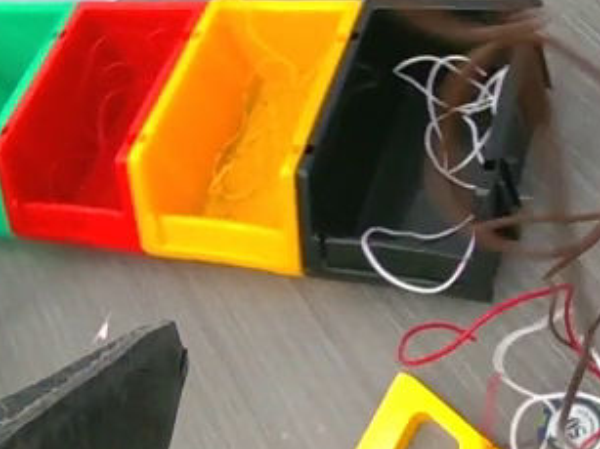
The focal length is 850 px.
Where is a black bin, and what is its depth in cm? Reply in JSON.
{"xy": [364, 164], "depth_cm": 55.9}
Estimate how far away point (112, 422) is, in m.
0.120
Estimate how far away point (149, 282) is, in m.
0.588
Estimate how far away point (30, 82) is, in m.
0.606
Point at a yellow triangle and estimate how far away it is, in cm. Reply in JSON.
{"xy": [409, 408], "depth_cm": 46.9}
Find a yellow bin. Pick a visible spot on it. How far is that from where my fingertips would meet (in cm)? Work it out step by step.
Where the fingertips would meet: at (411, 350), depth ~ 14.9 cm
Yellow bin: at (231, 120), depth ~ 62.1 cm
Ahead = object depth - fingertip depth = 62.1 - 14.9 = 47.2 cm
Right of the fingertips ~ -14.2 cm
Down from the fingertips ~ -11.6 cm
Total distance = sqrt(ahead**2 + right**2 + down**2) = sqrt(47.2**2 + (-14.2)**2 + (-11.6)**2) = 50.6 cm
